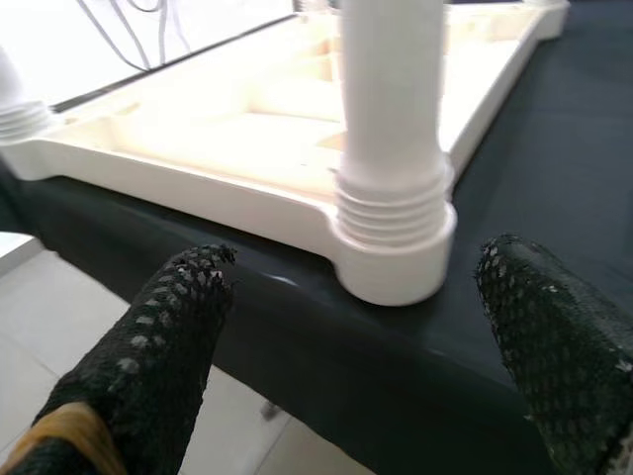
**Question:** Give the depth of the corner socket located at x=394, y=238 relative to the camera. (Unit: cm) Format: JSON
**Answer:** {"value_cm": 15.1}

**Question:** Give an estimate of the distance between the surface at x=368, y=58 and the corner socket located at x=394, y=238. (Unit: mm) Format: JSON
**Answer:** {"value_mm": 64}

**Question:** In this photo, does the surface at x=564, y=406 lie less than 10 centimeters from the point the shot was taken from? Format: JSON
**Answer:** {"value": true}

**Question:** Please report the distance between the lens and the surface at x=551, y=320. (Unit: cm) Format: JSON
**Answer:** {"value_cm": 6.8}

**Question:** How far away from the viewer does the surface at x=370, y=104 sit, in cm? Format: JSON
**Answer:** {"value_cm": 13.0}

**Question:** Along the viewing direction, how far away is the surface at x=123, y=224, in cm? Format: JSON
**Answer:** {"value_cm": 26.1}

